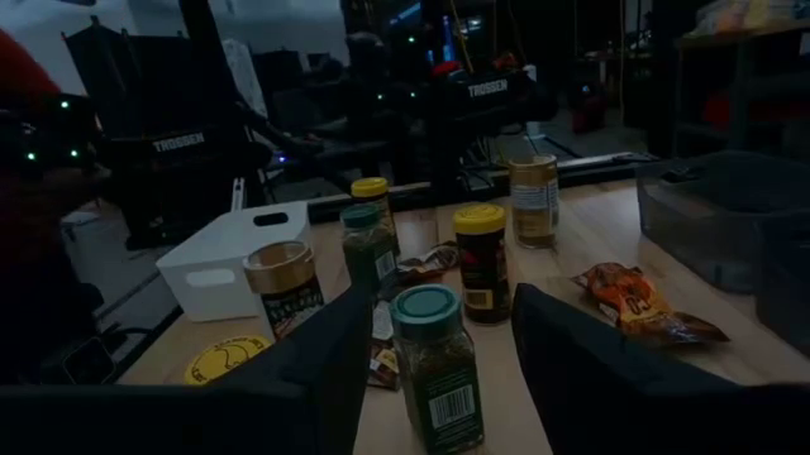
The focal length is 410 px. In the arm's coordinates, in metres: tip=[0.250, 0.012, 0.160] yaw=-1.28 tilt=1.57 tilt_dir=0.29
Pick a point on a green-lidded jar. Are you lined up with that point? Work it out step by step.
Green-lidded jar: at (436, 367)
Spot straight below the gripper: below the image
Gap right in the image ≈ -0.013 m
Gap up in the image ≈ 0.097 m
Image right, in the arm's axes = (cos(yaw), sin(yaw)) = (cos(-1.28), sin(-1.28)) = (0.287, -0.958)
Image up, in the arm's axes = (-sin(yaw), cos(yaw)) = (0.958, 0.287)
Move = gap right × image right + gap up × image up = -0.013 × (0.287, -0.958) + 0.097 × (0.958, 0.287) = (0.089, 0.040) m
New position = tip + move = (0.250, 0.012) + (0.089, 0.040) = (0.339, 0.052) m
Distance to move = √(0.089² + 0.040²) = 0.098 m
Lined up (within 0.02 m)? 0.098 ≥ 0.02, so no
